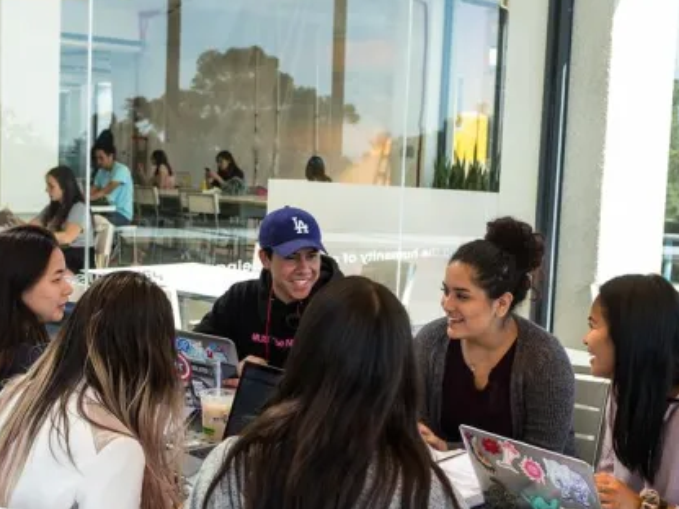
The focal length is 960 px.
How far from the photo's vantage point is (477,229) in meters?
6.61

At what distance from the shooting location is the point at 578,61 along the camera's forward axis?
228 inches

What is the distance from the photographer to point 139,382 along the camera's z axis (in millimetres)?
1811

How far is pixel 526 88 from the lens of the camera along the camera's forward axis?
6.03 meters

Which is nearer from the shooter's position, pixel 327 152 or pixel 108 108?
pixel 108 108

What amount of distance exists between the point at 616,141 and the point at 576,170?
28cm

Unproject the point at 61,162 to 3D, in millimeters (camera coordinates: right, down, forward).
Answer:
(-1423, -472, 4865)

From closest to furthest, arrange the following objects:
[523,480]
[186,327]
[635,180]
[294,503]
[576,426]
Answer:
[294,503] < [523,480] < [576,426] < [186,327] < [635,180]

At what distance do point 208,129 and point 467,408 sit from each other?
3.56m

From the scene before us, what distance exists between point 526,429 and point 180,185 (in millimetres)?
3518

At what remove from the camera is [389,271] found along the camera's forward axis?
645 cm

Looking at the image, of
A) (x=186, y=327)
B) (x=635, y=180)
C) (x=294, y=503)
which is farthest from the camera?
(x=635, y=180)

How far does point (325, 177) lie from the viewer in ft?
21.1

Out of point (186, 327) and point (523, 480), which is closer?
point (523, 480)

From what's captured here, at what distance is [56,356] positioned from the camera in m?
1.82

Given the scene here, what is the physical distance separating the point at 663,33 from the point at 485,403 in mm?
3948

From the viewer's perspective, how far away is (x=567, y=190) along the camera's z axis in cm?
590

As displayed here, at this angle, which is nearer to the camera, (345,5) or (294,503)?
(294,503)

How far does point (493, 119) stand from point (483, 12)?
0.76 m

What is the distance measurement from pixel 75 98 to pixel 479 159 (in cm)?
284

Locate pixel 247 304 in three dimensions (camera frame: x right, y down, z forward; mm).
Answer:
(-313, 169, 3247)

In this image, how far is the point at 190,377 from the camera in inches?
105

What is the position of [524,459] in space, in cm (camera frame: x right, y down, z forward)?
(36, 40, 187)
